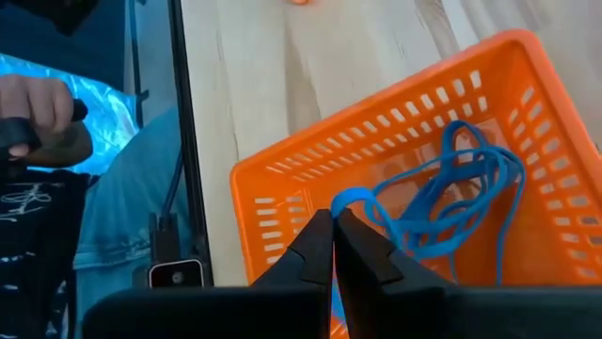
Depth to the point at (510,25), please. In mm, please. 156 millimeters
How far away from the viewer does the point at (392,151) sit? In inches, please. 6.9 inches
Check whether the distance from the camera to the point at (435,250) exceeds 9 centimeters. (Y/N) Y
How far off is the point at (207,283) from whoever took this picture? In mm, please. 249 millimeters
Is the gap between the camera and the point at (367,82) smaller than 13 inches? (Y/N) Y
